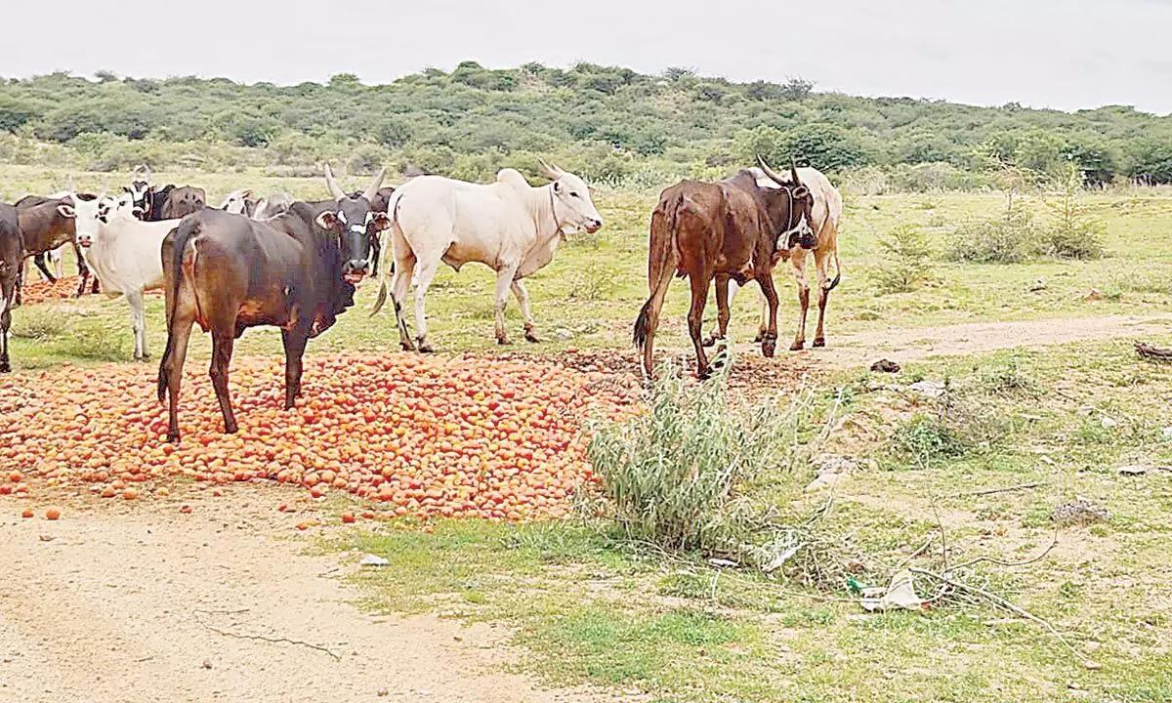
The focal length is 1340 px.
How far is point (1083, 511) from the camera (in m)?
7.13
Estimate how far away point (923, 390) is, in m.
10.41
